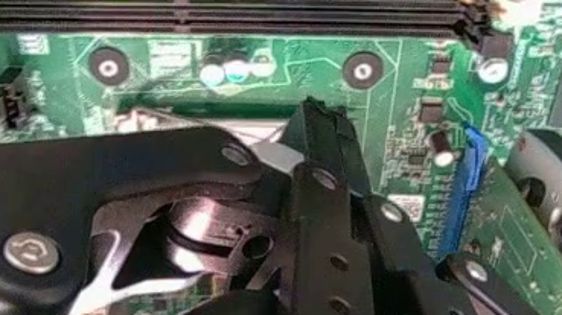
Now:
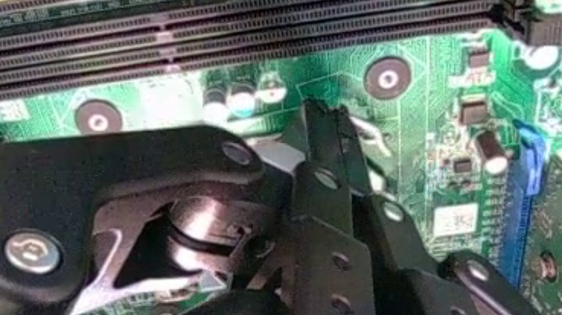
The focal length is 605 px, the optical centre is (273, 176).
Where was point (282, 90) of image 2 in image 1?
[272, 66]
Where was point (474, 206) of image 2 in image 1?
[421, 198]
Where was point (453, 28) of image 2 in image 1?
[422, 34]
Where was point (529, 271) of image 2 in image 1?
hidden
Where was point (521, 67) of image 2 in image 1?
[476, 79]
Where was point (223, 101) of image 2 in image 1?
[220, 65]
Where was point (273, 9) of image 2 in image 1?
out of view
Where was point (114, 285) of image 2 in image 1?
on the gripper
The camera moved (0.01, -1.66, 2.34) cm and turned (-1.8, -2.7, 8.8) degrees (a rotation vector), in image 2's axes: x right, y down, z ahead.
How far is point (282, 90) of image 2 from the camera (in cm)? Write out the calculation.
In image 1: (272, 66)
Lens distortion: small
Corrected for the turn = (272, 66) rotated by (1.8, 2.7, -8.8) degrees = (282, 46)
Parallax in y = 46 − 90 = -44 px
Pixels from centre = 46 − 176 = -130 px
Depth = (focal length × move down − pixels from centre × move ahead) / parallax = (605 × (-1.66) − (-130) × 2.34) / (-44) = (-1004.3 − (-304.2)) / (-44) = -700.1 / (-44) = 15.9 cm
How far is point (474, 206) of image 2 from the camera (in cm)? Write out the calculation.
In image 1: (421, 198)
Lens distortion: small
Corrected for the turn = (421, 198) rotated by (1.8, 2.7, -8.8) degrees = (452, 154)
Parallax in y = 154 − 206 = -52 px
Pixels from centre = 154 − 176 = -22 px
Depth = (focal length × move down − pixels from centre × move ahead) / parallax = (605 × (-1.66) − (-22) × 2.34) / (-52) = (-1004.3 − (-51.48)) / (-52) = -952.82 / (-52) = 18.3 cm
